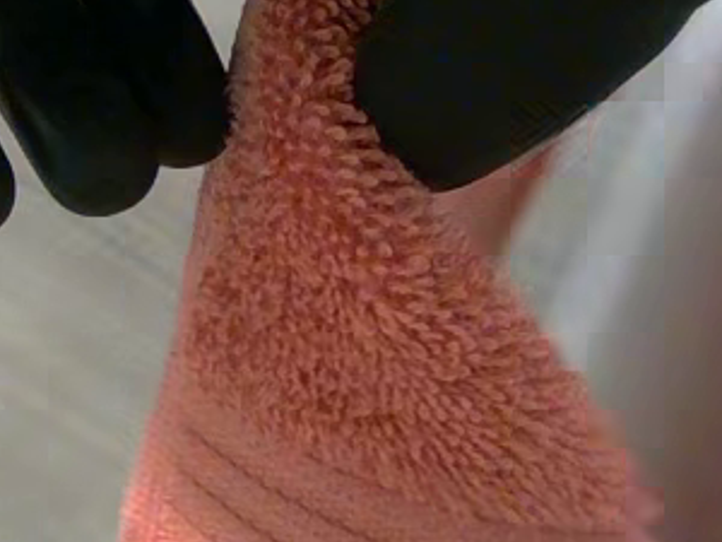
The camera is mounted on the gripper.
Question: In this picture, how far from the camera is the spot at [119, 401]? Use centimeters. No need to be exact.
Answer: 52 cm

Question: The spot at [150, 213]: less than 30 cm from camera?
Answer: No

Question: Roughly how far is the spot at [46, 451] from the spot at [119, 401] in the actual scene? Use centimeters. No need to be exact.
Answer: 5 cm

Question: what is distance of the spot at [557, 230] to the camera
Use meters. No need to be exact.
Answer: 0.66 m

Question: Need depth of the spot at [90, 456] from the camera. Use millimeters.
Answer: 511 mm

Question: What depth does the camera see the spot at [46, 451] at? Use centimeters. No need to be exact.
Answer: 50 cm

